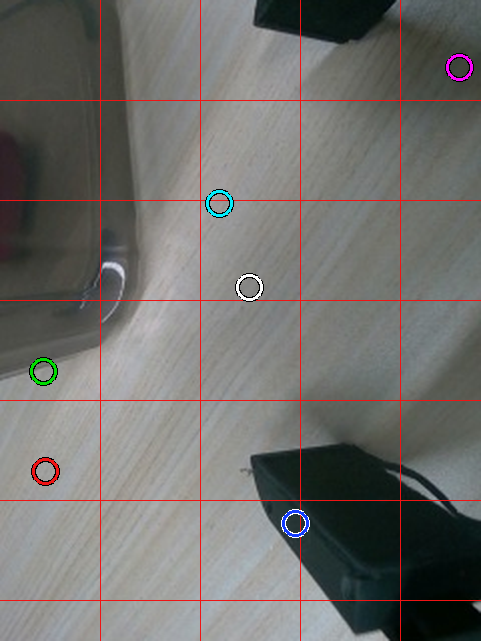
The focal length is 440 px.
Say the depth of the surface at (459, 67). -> 8.2 cm
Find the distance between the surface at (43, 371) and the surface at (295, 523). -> 10.7 cm
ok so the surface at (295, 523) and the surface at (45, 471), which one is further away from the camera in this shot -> the surface at (45, 471)
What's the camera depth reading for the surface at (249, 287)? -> 10.7 cm
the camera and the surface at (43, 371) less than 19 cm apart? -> yes
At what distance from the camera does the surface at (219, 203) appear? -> 11.0 cm
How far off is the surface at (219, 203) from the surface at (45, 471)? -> 10.5 cm
